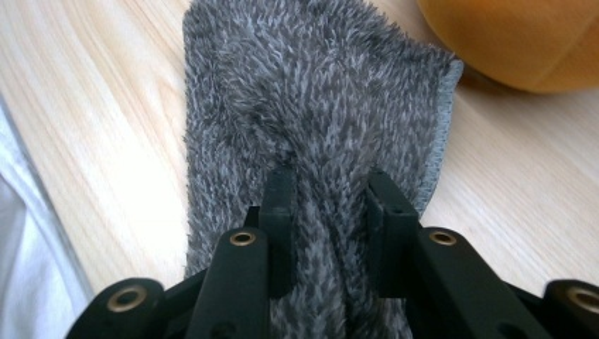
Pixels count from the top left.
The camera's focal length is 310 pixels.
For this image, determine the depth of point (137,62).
It's 6.1 inches away.
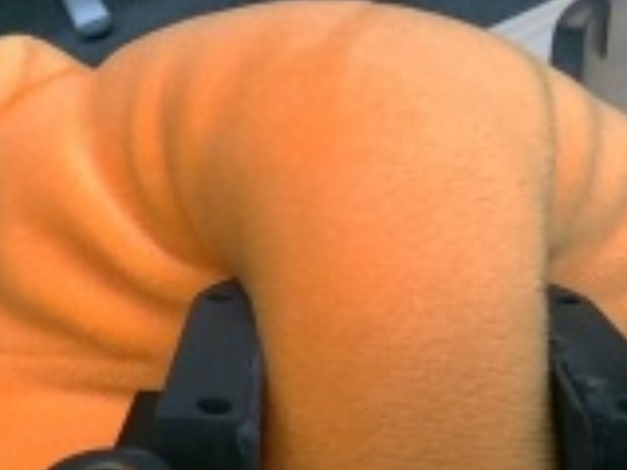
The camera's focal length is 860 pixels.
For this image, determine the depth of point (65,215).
It's 4.8 inches away.
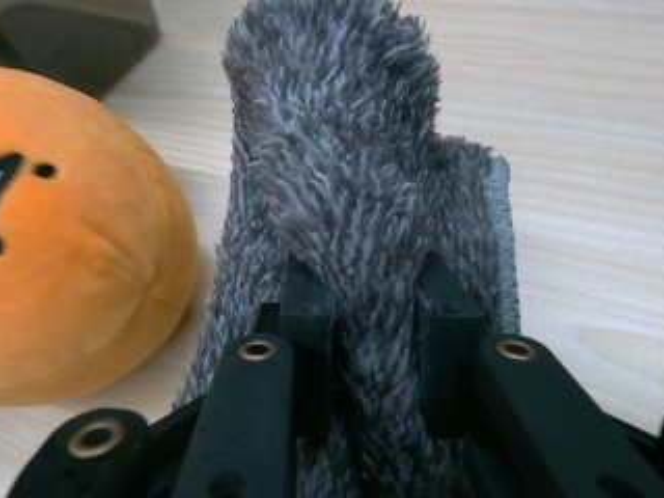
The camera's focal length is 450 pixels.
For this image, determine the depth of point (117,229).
It's 5.8 inches away.
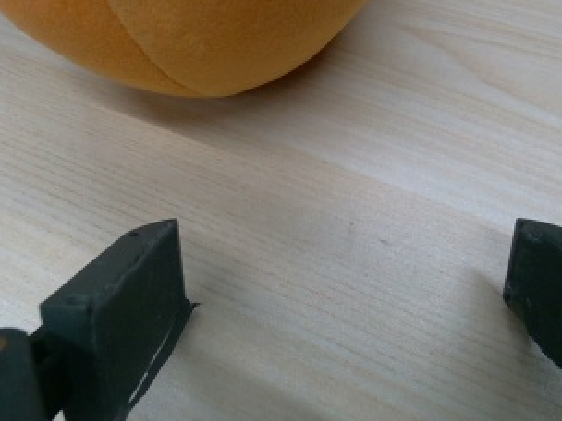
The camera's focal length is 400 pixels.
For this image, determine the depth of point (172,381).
It's 3.8 inches away.
